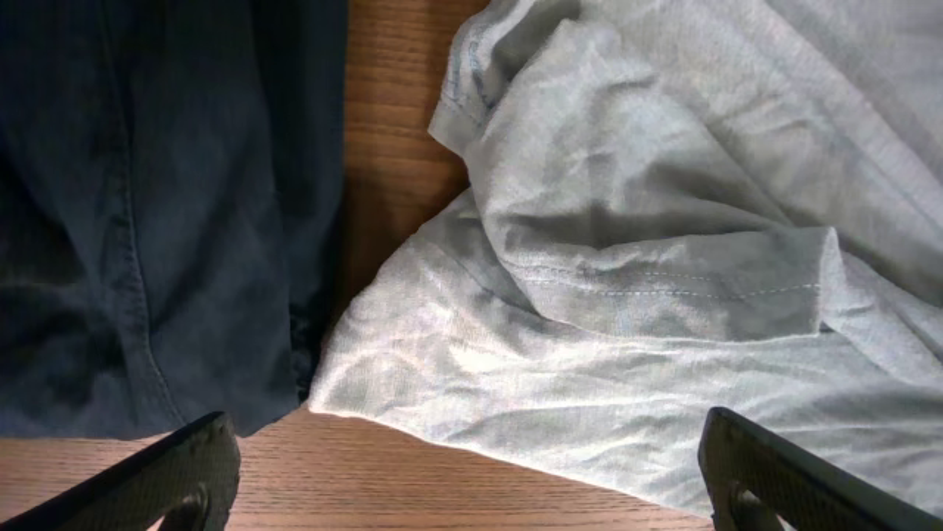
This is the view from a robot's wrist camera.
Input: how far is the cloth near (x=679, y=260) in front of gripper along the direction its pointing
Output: approximately 7 cm
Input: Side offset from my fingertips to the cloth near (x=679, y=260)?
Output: 7 cm right
